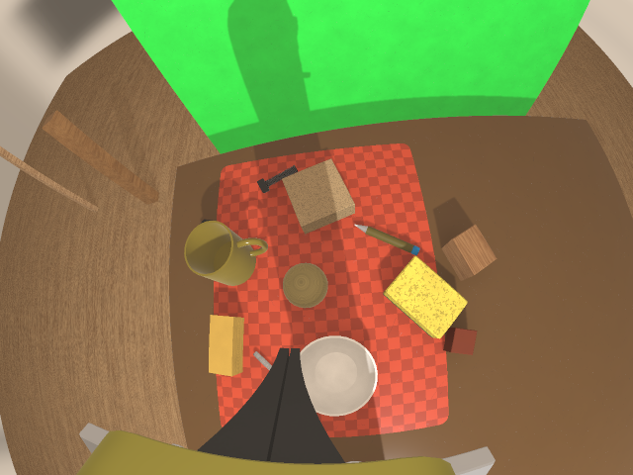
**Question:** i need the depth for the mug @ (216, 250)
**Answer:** About 46.1 cm.

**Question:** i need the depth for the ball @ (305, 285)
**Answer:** About 36.5 cm.

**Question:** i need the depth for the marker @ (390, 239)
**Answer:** About 42.2 cm.

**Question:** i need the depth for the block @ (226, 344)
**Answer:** About 37.5 cm.

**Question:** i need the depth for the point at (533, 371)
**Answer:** About 32.8 cm.

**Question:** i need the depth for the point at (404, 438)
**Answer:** About 33.4 cm.

